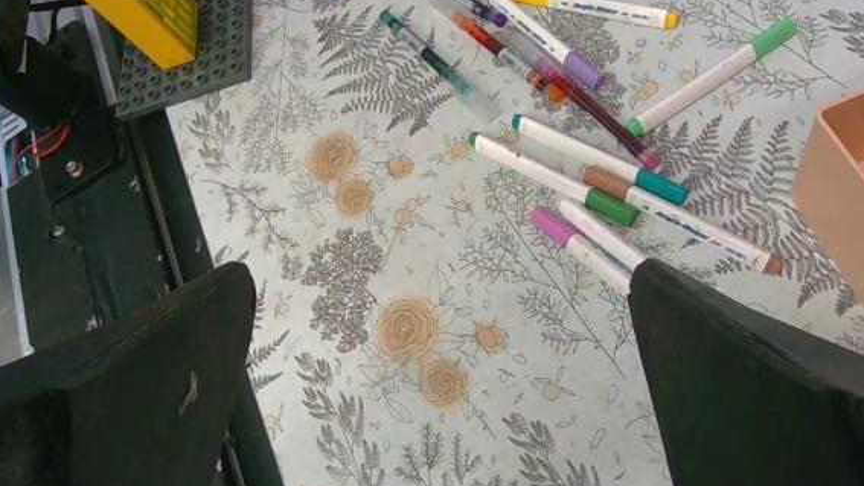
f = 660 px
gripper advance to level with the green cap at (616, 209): 6.5 in
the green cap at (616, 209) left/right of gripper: Right
